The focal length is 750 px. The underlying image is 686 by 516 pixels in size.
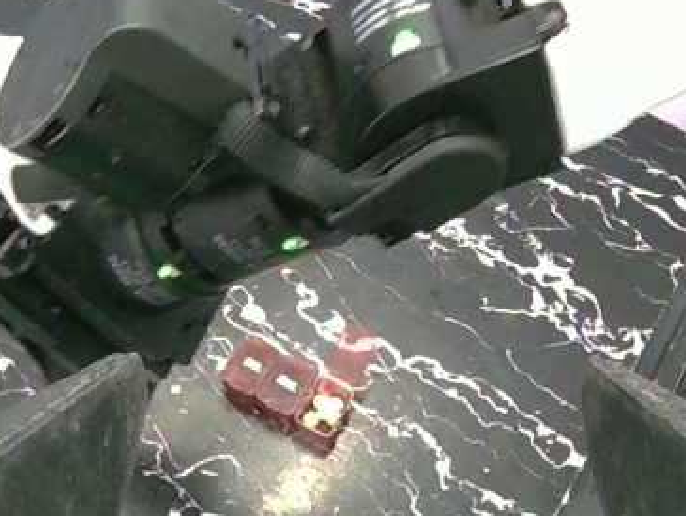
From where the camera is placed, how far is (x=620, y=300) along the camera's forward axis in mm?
592

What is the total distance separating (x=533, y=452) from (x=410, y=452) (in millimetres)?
87

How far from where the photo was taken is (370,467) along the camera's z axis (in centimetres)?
49.0

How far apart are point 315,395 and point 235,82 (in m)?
0.322

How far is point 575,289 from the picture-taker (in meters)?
0.596

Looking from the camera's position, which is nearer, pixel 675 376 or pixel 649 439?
pixel 649 439

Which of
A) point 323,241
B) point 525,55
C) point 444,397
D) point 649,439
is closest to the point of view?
point 649,439

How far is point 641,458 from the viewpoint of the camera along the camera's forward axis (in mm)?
116

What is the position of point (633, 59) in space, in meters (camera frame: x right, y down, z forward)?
(0.087, -0.059, 0.220)

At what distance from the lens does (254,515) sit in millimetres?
465

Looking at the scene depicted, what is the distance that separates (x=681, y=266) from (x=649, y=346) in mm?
95

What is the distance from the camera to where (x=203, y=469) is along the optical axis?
47.9 centimetres

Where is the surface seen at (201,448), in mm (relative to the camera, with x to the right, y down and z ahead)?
(-93, 125, 488)

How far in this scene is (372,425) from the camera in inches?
20.02

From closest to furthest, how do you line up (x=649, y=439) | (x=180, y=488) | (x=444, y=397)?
(x=649, y=439) → (x=180, y=488) → (x=444, y=397)

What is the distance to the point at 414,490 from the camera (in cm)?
48.4

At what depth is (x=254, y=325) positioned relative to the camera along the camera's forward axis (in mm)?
547

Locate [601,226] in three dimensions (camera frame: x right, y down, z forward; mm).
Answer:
(225, -27, 637)

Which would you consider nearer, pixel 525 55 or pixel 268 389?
pixel 525 55

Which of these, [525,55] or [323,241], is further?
[323,241]

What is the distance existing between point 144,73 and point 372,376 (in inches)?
14.07

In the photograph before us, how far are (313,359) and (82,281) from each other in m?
0.253

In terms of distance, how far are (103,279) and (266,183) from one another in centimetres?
10.3
